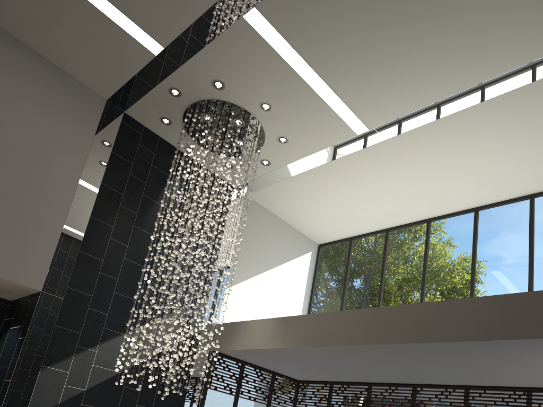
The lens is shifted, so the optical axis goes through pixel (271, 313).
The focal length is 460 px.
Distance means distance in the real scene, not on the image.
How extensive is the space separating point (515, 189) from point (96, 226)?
6.51 meters

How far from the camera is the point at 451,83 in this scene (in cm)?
558

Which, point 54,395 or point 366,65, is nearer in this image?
point 366,65

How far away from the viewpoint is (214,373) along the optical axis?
7860 mm

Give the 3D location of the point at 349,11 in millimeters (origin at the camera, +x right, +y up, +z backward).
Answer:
(841, 3246, -4914)

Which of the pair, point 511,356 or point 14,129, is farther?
point 14,129

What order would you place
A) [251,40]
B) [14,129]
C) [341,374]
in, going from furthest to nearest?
[341,374] > [14,129] > [251,40]

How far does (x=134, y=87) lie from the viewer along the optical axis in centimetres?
659

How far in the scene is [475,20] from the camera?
15.6 ft

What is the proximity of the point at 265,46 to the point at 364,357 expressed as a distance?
13.8ft

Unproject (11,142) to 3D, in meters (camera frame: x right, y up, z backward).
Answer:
(-3.39, 2.23, -5.97)

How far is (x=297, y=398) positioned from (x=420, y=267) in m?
3.48

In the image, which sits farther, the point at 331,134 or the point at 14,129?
the point at 331,134

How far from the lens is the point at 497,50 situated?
5.05 m

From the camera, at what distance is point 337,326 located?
619cm

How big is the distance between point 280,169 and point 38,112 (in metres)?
3.73

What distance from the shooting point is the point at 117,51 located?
19.7 ft

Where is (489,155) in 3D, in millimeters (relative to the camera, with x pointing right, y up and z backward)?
(3164, 2295, -6647)

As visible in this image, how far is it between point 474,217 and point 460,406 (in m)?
3.28

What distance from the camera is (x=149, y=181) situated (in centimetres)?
739

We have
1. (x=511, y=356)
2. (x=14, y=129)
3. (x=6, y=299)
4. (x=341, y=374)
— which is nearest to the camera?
(x=511, y=356)

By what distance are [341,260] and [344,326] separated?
12.8 feet

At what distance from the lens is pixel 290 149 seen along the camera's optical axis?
732 cm
